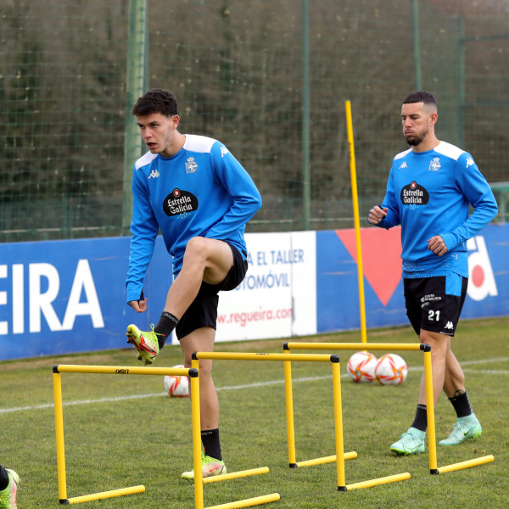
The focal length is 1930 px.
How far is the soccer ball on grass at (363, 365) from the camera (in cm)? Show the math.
Edges: (361, 350), (361, 382)
Physical size ≈ 29.7 cm
Size in pixels = 382 - 350 = 32 px
Depth = focal length * physical size / size in pixels = 1930 * 29.7 / 32 = 1791.3 cm
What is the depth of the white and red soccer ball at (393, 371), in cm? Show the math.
Edges: (374, 370), (408, 370)
Physical size ≈ 30.5 cm
Size in pixels = 408 - 374 = 34 px
Depth = focal length * physical size / size in pixels = 1930 * 30.5 / 34 = 1731.3 cm
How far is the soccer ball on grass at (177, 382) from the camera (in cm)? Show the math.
Edges: (176, 365), (176, 397)
Physical size ≈ 27.9 cm
Size in pixels = 397 - 365 = 32 px
Depth = focal length * physical size / size in pixels = 1930 * 27.9 / 32 = 1682.7 cm
